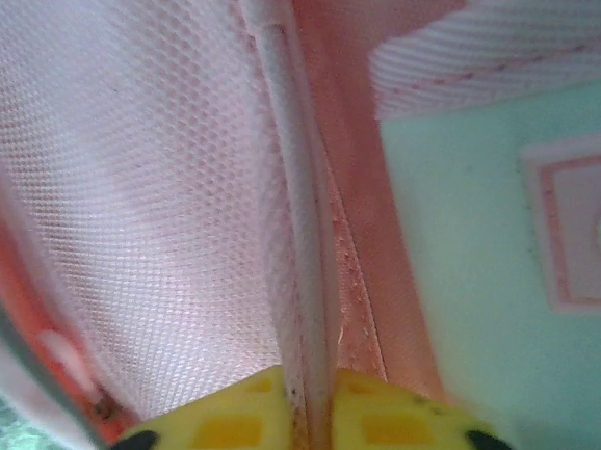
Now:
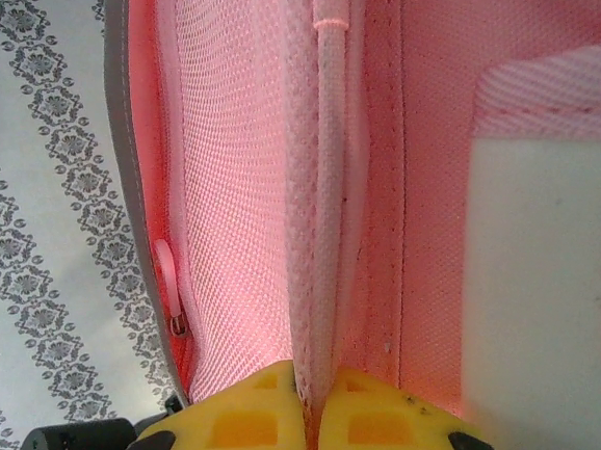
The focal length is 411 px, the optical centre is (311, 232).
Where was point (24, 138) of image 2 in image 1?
out of view
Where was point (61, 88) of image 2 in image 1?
out of view
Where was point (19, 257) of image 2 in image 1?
out of view
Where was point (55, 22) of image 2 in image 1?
out of view
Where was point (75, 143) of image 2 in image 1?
out of view
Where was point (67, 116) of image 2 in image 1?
out of view
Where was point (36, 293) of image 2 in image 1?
out of view
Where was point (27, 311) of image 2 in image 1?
out of view
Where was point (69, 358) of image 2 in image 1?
out of view
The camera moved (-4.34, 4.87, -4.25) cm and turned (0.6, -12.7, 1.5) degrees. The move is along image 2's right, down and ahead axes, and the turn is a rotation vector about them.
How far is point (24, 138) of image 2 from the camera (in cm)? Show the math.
Same point in image 1: out of view, so can't triangulate
Estimated depth ≈ 59.7 cm
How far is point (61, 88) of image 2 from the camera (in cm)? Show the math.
Same point in image 1: out of view, so can't triangulate
Estimated depth ≈ 61.3 cm
